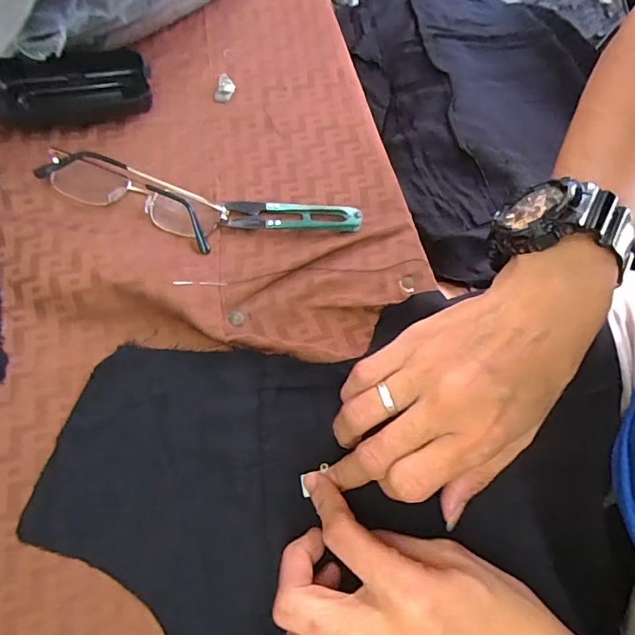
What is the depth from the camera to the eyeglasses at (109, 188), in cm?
33.2
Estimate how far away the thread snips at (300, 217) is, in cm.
34.4
